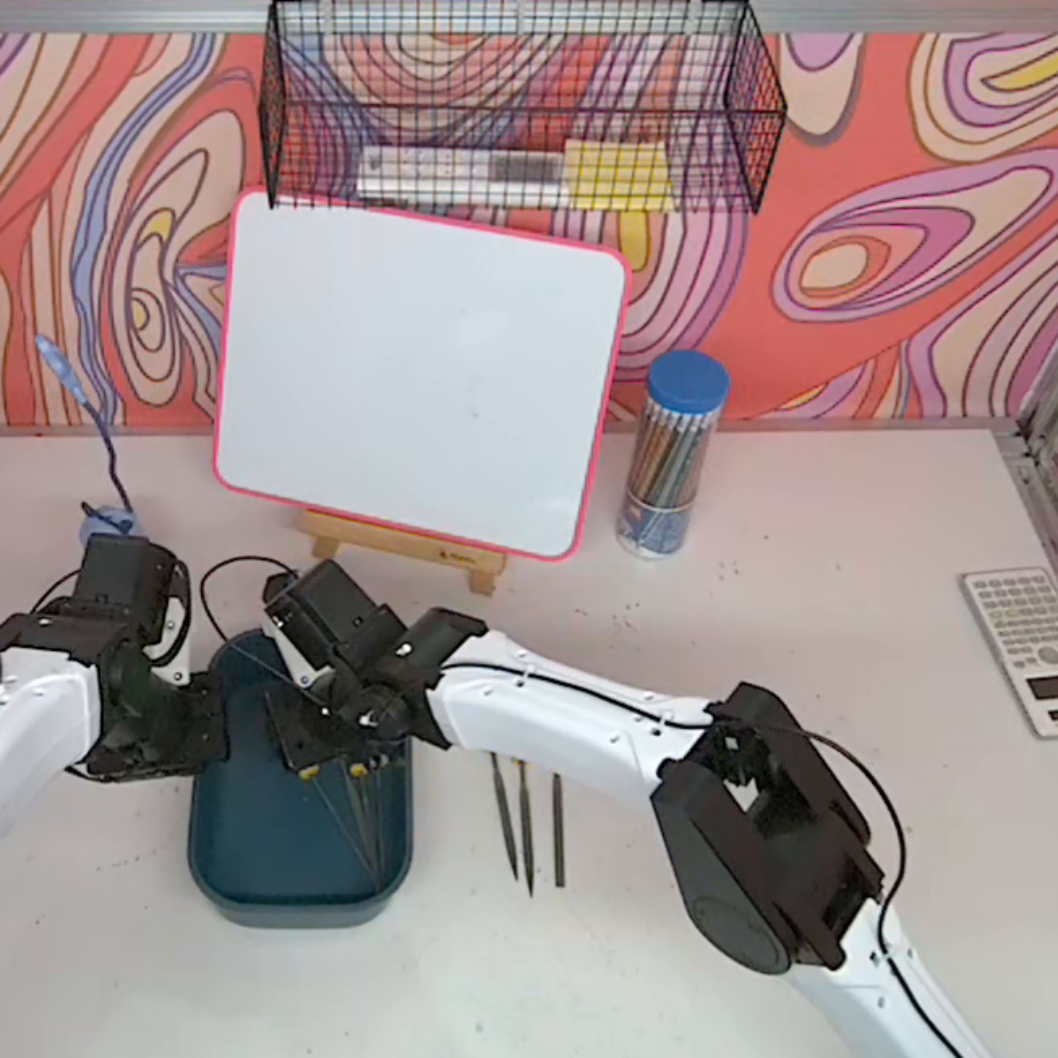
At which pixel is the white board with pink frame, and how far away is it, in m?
(470, 401), 1.020 m
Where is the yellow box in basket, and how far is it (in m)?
(597, 187), 0.844 m
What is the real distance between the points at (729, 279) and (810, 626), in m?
0.337
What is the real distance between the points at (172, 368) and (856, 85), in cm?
68.4
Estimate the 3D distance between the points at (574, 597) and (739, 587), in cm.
16.0
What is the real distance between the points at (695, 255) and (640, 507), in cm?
25.0
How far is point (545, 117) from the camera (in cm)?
101.1
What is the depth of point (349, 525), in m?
1.082
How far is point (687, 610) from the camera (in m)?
1.088
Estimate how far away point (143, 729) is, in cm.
76.0
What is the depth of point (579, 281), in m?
0.964
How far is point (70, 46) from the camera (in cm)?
95.7
